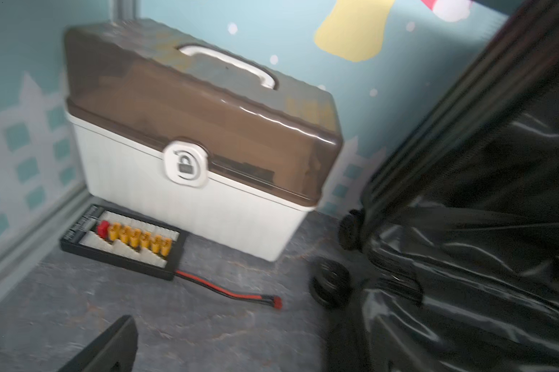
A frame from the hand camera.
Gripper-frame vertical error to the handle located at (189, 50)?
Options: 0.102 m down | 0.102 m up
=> 0.102 m up
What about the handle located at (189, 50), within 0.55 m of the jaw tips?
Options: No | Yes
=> Yes
